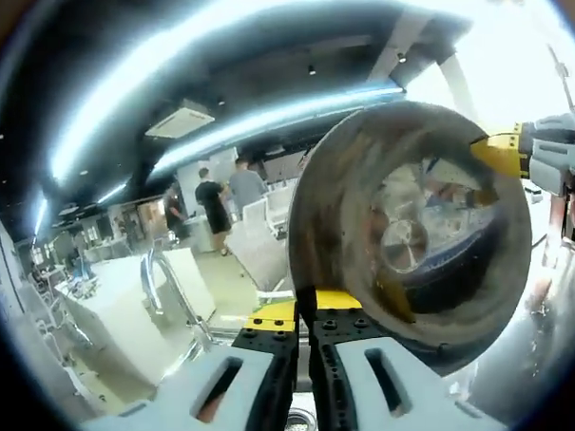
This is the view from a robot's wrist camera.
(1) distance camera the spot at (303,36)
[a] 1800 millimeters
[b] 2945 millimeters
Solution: [a]
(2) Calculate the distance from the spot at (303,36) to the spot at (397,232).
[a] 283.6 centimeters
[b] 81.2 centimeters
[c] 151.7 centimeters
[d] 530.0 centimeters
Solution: [a]
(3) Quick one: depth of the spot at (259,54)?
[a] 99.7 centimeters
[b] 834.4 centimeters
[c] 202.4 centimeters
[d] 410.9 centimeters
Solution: [c]
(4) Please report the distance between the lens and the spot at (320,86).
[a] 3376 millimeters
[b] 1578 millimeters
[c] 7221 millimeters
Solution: [a]
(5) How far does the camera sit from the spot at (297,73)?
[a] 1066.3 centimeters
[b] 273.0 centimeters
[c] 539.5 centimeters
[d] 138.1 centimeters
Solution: [b]
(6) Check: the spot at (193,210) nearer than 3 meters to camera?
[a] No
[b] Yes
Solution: [a]
